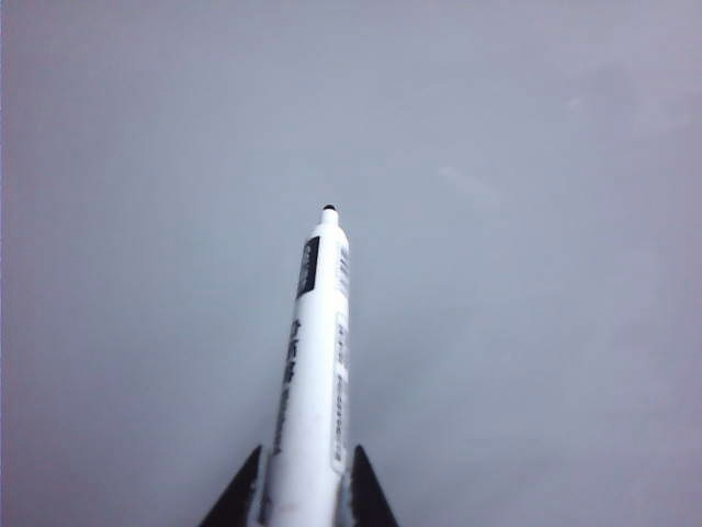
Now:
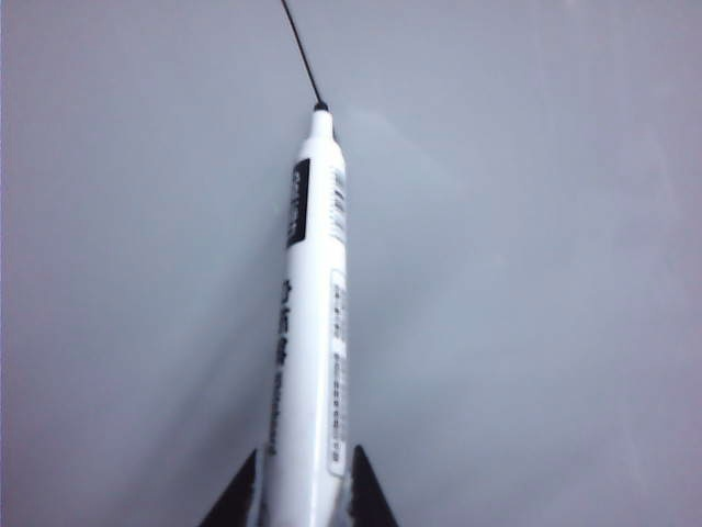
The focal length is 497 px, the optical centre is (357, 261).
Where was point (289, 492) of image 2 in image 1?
moved
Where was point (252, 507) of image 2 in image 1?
on the gripper
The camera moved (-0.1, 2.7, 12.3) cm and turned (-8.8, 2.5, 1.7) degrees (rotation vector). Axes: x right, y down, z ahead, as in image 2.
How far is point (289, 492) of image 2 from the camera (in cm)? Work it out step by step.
In image 1: it moved, so can't triangulate
Depth ~ 8.1 cm
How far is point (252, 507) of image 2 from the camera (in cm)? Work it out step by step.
In image 1: it moves with the camera, so can't triangulate
Depth ~ 7.9 cm
